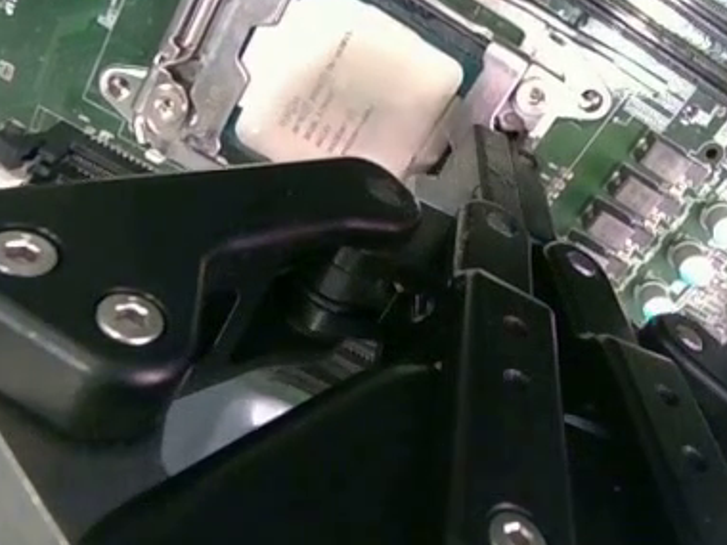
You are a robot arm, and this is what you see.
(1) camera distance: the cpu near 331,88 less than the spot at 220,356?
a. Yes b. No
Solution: b
